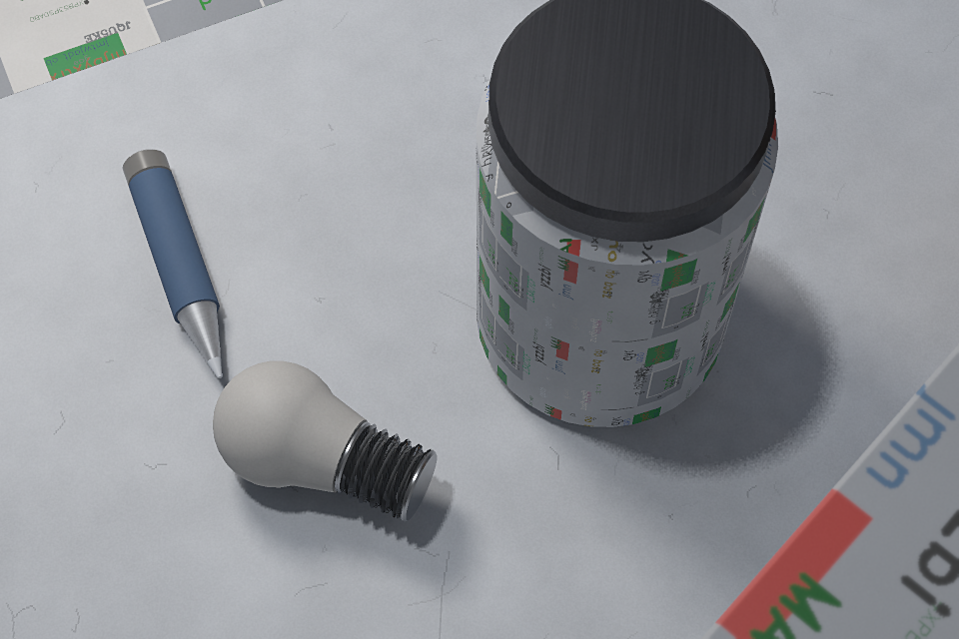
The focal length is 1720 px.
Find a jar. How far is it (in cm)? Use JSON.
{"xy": [617, 202], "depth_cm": 46.5}
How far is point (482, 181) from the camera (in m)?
0.499
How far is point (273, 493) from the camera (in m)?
0.581
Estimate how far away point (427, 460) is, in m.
0.553
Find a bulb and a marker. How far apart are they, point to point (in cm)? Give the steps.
Bulb: at (315, 440), depth: about 55.2 cm
Marker: at (175, 251), depth: about 60.3 cm
Gap across the image: about 8.3 cm
Depth gap = 60.3 - 55.2 = 5.1 cm
Total distance = sqrt(gap across the image^2 + depth gap^2) = sqrt(8.3^2 + 5.1^2) = 9.7 cm
